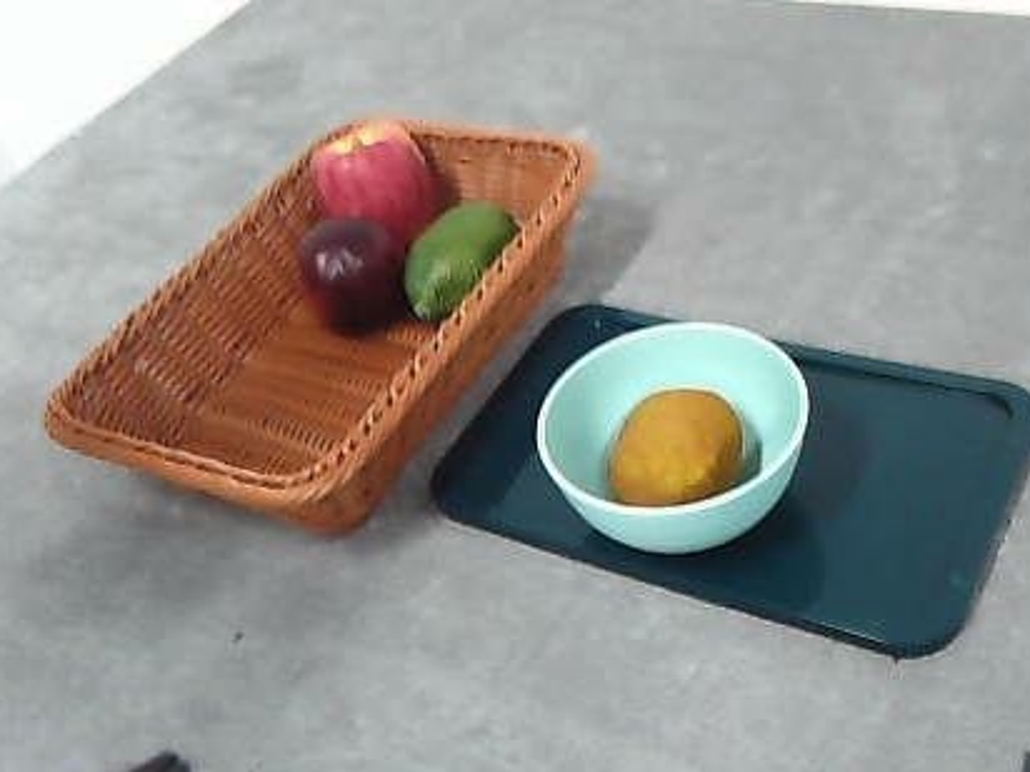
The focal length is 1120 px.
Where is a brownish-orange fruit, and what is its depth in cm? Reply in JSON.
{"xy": [678, 445], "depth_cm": 49.2}
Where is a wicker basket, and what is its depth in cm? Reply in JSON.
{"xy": [238, 371], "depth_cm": 65.0}
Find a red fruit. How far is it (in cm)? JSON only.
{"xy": [378, 178], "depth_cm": 64.6}
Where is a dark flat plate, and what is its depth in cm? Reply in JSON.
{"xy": [911, 508], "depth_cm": 50.5}
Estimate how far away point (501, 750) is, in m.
0.463
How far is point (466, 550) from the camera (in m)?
0.541
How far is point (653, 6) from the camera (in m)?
0.872
